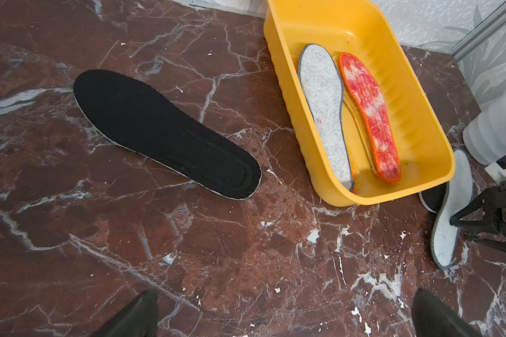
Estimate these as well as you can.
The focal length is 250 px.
Lining up with the black insole at (127, 110) — what's the left/right and up/down move for the gripper? Report lengths in centimeters. No need to be exact.
=> left: 19, then up: 0
Camera distance of the black insole at (127, 110)? Report lengths in centimeters. No need to be exact. Leave out the unit.
=> 30
